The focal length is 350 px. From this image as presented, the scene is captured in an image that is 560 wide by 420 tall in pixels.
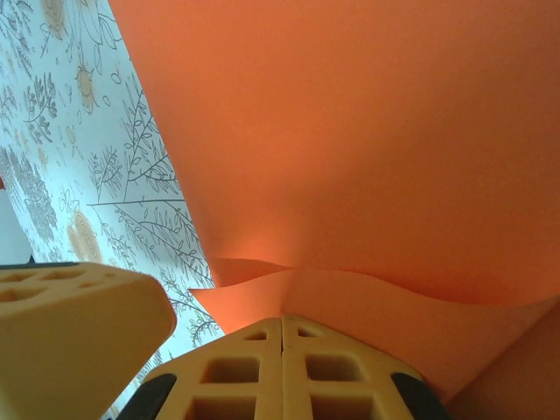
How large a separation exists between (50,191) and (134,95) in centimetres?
19.7

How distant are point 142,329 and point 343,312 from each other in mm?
47

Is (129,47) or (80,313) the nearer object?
(80,313)

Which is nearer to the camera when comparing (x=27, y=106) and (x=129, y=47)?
(x=129, y=47)

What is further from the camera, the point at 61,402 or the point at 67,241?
the point at 67,241

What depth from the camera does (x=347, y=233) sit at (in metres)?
0.07

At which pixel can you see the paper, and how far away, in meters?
(350,131), 0.060 meters

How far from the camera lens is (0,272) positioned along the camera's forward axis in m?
0.10

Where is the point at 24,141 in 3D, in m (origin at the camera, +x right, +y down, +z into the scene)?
(-0.210, -0.056, 0.279)

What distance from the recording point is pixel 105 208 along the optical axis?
7.01 inches

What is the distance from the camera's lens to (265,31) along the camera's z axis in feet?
0.22

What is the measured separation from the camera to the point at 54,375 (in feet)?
0.22

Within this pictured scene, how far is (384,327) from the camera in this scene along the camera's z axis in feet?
0.22

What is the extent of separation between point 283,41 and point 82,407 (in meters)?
0.08

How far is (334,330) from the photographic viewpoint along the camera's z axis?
8.3cm

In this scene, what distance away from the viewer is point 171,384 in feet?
0.20

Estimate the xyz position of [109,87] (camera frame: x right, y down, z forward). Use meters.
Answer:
(-0.064, -0.046, 0.128)

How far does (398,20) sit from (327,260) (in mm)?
47
